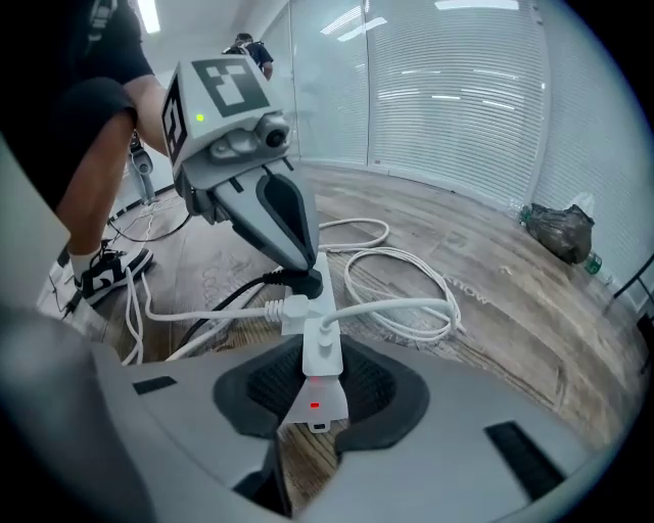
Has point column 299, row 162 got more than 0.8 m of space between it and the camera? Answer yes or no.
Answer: Yes.
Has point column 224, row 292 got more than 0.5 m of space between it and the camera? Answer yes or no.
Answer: No.
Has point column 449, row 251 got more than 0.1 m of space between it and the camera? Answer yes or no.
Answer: Yes.
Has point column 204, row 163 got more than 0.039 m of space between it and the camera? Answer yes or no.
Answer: Yes.
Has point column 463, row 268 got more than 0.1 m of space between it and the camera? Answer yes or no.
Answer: Yes.
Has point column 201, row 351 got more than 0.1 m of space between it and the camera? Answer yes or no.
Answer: Yes.
